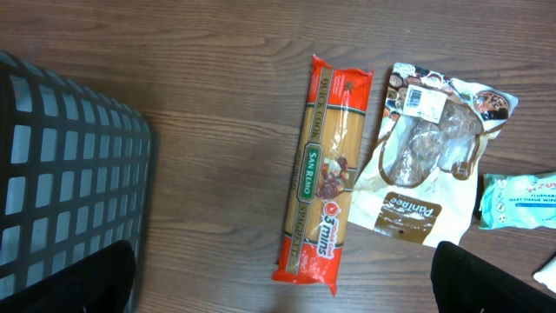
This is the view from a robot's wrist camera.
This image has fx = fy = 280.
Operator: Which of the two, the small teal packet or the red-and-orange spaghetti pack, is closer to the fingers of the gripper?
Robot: the red-and-orange spaghetti pack
